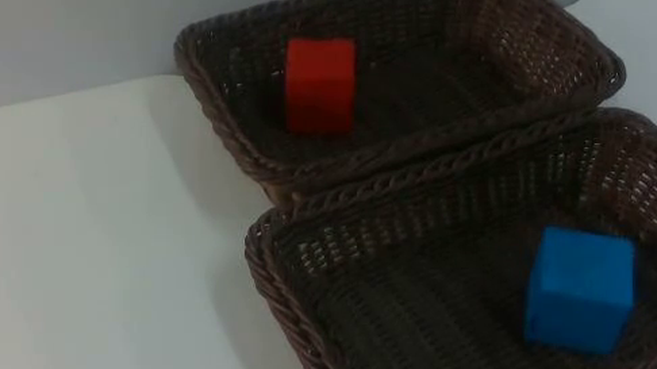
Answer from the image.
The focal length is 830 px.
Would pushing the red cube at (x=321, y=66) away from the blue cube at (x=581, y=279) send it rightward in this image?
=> No
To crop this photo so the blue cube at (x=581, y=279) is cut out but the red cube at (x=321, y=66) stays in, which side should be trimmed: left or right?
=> Right
